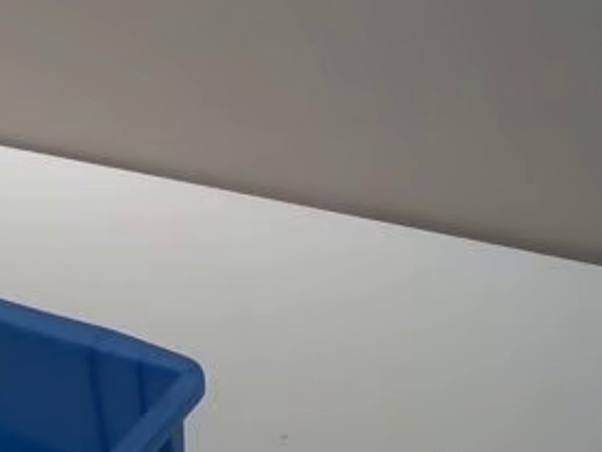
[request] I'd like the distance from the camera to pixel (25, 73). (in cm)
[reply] The z-distance from the camera to pixel (25, 73) is 65.4 cm.
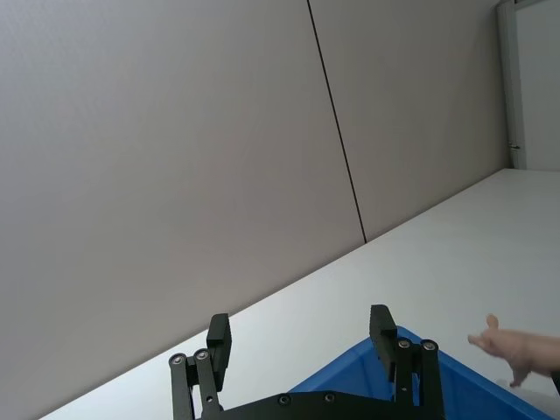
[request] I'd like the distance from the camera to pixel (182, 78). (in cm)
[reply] The z-distance from the camera to pixel (182, 78) is 46.3 cm.
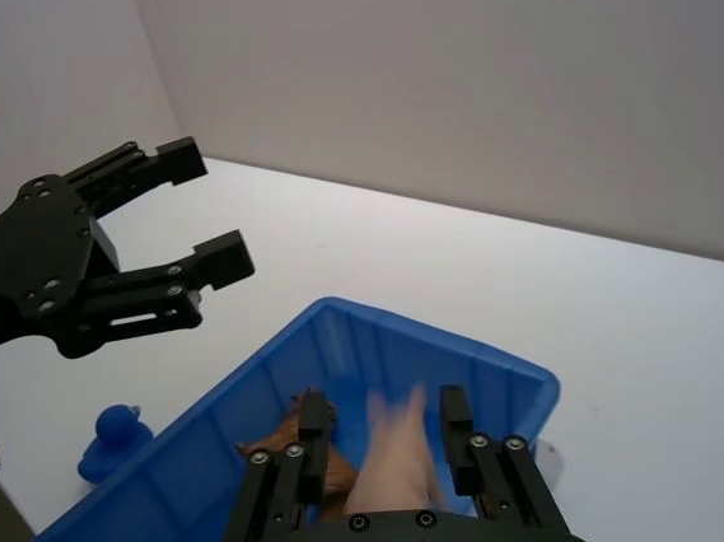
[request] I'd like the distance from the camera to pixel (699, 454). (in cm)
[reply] The z-distance from the camera to pixel (699, 454) is 29.8 cm.
